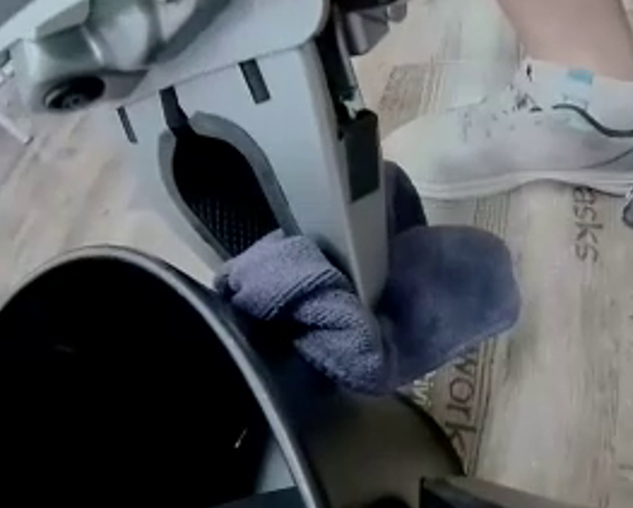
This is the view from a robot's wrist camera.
Tell which is farther away: the bin at (x=258, y=384) or the point at (x=465, y=424). Use a full sentence. Out of the bin at (x=258, y=384) and the point at (x=465, y=424), the one further from the camera is the point at (x=465, y=424).
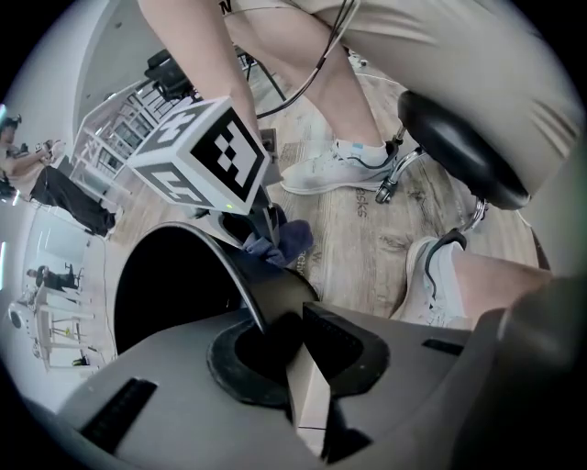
Tell which is farther away: the cloth at (x=285, y=241) or the point at (x=246, y=141). Use a full sentence. Out of the cloth at (x=285, y=241) and the point at (x=246, y=141), the one further from the camera is the cloth at (x=285, y=241).
